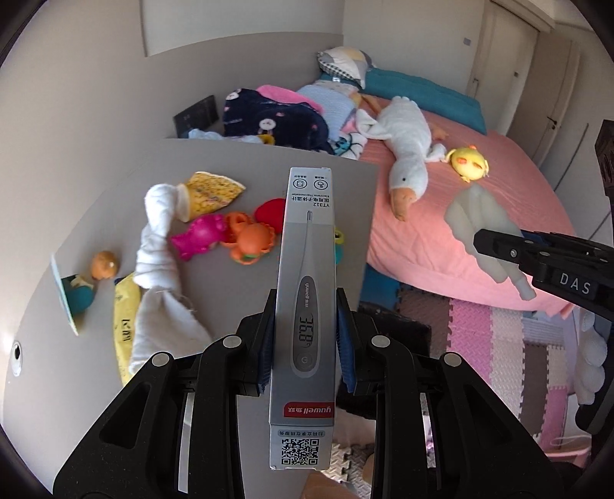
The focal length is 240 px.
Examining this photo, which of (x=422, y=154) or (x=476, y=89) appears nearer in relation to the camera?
(x=422, y=154)

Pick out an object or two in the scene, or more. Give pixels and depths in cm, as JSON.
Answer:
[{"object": "thermometer box", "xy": [306, 284], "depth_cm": 10.5}, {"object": "table", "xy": [230, 161], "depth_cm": 37.9}]

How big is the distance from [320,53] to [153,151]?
58.20 inches

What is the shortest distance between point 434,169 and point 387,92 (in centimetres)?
95.7

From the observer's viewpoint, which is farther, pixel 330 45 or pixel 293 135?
pixel 330 45

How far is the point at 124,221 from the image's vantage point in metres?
0.29

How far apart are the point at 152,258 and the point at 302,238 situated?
171 mm

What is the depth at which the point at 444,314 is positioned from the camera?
96.5 cm

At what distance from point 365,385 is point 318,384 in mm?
27

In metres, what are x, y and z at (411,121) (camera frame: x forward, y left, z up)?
(0.880, -0.464, 0.549)

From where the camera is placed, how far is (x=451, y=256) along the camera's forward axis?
0.81 meters

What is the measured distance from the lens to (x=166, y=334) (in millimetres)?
162

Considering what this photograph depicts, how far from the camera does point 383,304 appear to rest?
1.01 m

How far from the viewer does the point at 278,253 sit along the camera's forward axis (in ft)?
0.87

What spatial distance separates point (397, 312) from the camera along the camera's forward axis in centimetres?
98.6

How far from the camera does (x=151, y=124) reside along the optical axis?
0.40 m

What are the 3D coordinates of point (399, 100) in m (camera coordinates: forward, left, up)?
(1.002, -0.481, 0.750)

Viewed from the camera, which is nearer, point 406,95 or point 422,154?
point 422,154
